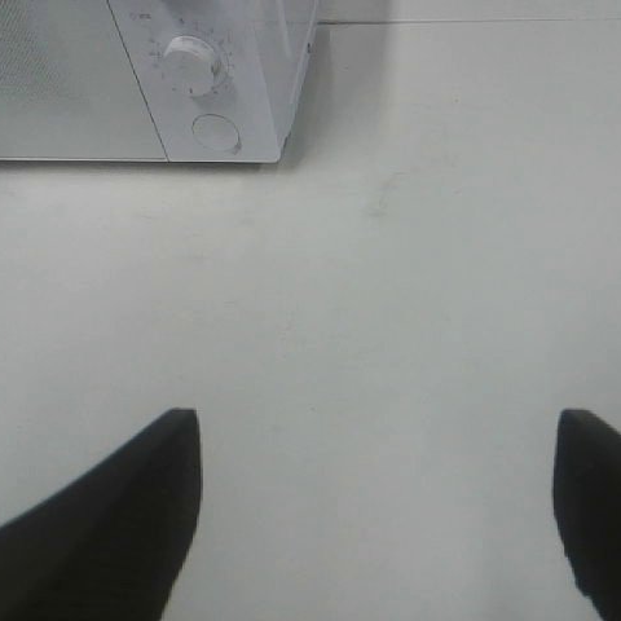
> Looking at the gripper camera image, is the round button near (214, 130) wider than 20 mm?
Yes
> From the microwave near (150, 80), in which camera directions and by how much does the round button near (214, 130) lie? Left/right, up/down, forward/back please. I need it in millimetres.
Right: 38 mm; down: 28 mm; forward: 31 mm
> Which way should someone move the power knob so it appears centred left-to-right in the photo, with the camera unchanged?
Right
